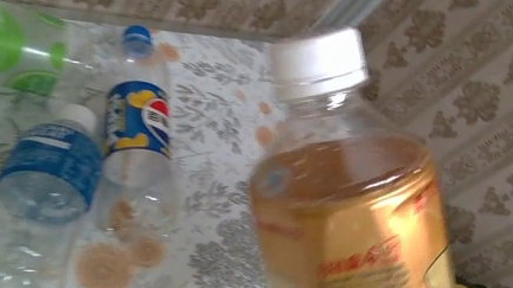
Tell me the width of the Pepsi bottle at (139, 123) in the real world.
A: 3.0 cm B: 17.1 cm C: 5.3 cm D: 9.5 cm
C

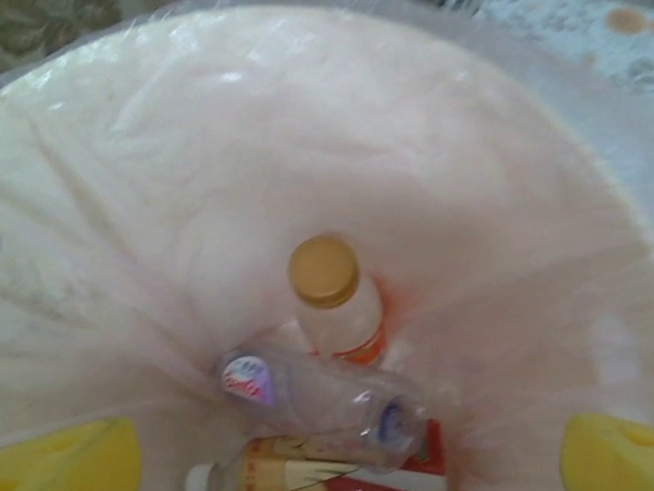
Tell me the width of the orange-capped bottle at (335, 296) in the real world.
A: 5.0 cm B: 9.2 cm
A

